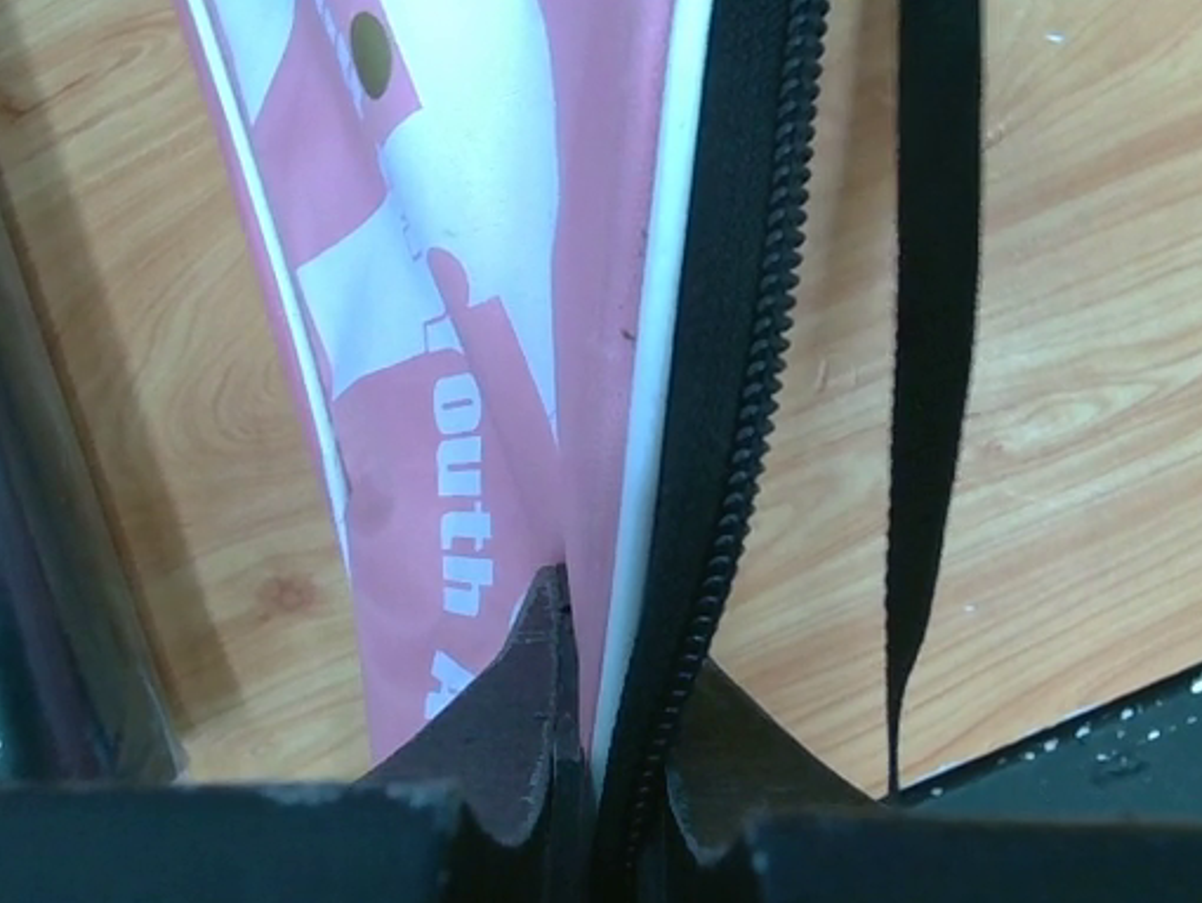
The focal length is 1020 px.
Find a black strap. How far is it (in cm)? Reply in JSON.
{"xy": [939, 81], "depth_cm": 24.6}
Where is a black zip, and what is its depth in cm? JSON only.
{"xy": [663, 677], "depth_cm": 8.4}
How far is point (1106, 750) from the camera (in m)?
0.266
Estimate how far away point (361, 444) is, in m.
0.232
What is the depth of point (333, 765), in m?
0.273
